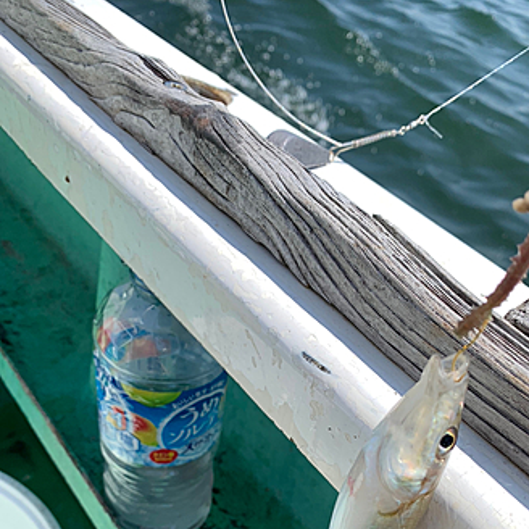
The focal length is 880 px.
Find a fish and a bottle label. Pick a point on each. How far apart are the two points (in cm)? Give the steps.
Fish: at (381, 504), depth ≈ 28.9 cm
Bottle label: at (158, 420), depth ≈ 48.4 cm
Difference in the image plane ≈ 10.7 cm
Depth difference = 48.4 − 28.9 = 19.5 cm
Straight-line distance = √(difference in the image plane² + depth difference²) = √(10.7² + 19.5²) = 22.2 cm
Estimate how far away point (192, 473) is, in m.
0.631
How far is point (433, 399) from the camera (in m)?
0.275
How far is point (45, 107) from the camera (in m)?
0.425
